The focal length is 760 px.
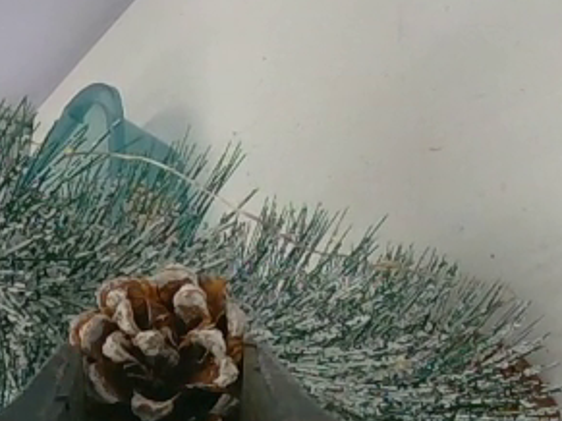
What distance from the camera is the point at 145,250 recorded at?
208 mm

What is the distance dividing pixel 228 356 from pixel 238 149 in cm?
41.6

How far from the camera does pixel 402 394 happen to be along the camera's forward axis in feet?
0.83

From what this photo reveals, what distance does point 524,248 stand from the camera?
0.36 m

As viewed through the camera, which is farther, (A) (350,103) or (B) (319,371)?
(A) (350,103)

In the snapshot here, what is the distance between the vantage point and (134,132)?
573 millimetres

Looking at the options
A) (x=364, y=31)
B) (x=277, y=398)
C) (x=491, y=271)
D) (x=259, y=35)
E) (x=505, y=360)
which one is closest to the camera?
(x=277, y=398)

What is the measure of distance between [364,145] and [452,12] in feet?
0.28

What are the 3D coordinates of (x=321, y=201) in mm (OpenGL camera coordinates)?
(23, 5, -472)

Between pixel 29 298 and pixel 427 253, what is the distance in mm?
253

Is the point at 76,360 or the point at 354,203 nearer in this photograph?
the point at 76,360

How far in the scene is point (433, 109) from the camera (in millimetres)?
424

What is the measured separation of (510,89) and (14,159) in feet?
0.90

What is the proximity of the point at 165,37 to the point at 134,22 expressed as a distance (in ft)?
0.28

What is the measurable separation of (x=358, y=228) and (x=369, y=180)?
0.03 meters

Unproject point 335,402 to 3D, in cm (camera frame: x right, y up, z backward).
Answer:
(1.7, -6.1, -23.8)

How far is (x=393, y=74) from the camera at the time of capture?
1.499 feet

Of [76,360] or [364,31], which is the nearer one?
[76,360]

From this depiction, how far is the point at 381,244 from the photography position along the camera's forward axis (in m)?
0.42

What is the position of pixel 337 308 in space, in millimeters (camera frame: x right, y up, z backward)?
(17, -30, -236)

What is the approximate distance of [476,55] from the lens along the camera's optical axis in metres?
0.41

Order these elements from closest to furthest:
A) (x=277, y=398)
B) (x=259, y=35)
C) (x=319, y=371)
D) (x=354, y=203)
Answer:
(x=277, y=398), (x=319, y=371), (x=354, y=203), (x=259, y=35)

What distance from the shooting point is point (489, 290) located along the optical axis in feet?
1.19
